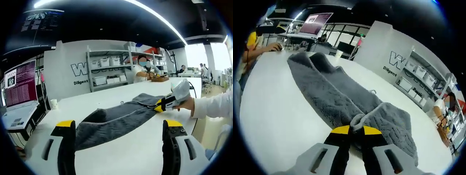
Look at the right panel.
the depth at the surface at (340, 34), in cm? 362.7 centimetres
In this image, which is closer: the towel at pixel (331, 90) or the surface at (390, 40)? the towel at pixel (331, 90)
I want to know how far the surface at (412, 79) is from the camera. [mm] 2010 millimetres
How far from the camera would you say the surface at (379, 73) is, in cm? 260.3 centimetres
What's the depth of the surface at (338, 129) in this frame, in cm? 9.0 centimetres
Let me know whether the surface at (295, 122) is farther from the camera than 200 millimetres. no
